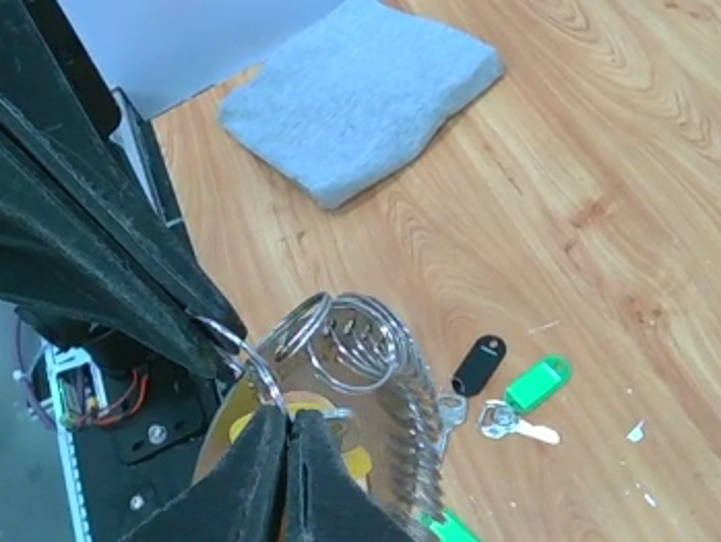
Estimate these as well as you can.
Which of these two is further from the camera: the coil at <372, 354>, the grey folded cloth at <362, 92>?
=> The grey folded cloth
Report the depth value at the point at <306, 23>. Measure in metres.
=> 0.845 m
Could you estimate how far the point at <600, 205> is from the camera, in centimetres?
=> 59.0 cm
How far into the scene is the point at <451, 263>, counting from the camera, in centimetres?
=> 59.7 cm
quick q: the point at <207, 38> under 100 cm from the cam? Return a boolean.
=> True
